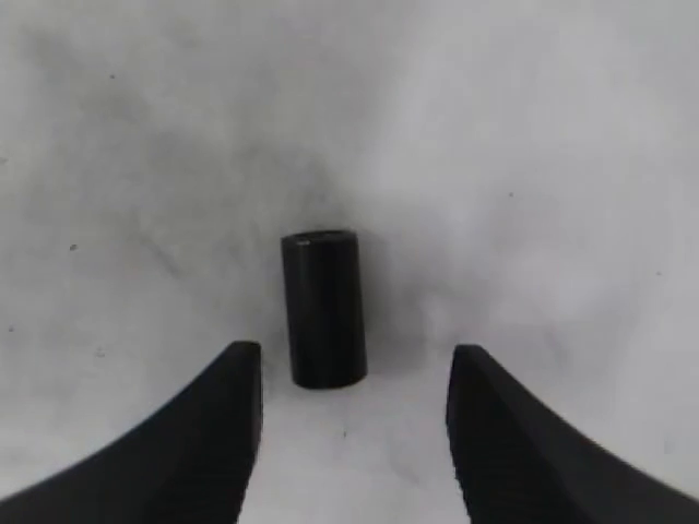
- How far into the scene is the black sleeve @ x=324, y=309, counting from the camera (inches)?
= 4.6
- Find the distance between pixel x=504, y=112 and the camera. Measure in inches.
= 5.2
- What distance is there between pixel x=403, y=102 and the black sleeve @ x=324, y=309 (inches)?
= 2.1
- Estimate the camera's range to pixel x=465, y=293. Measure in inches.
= 5.4
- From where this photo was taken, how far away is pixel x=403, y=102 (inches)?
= 5.1
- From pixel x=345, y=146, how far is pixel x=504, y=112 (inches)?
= 1.6
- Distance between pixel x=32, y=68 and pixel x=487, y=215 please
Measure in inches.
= 4.3
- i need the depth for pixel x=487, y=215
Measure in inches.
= 5.3
